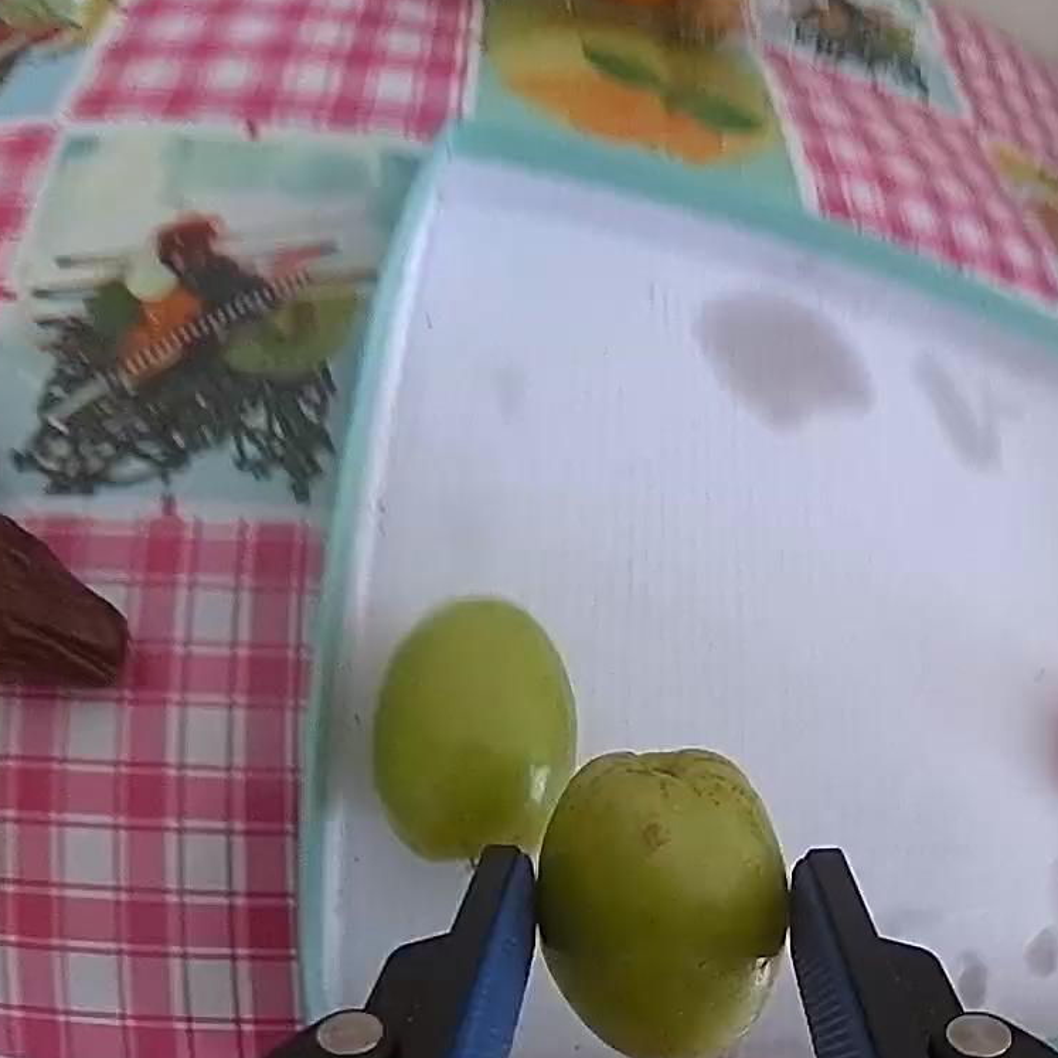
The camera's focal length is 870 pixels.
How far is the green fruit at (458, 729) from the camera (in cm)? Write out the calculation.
Actual size ~ 3.6 cm
Edges: (376, 729), (574, 729)
Size in the image = 574 - 376 = 198 px
Distance = focal length * actual size / size in the image = 870 * 3.6 / 198 = 15.8 cm
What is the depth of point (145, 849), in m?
0.148
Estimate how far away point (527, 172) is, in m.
0.203
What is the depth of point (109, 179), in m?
0.176
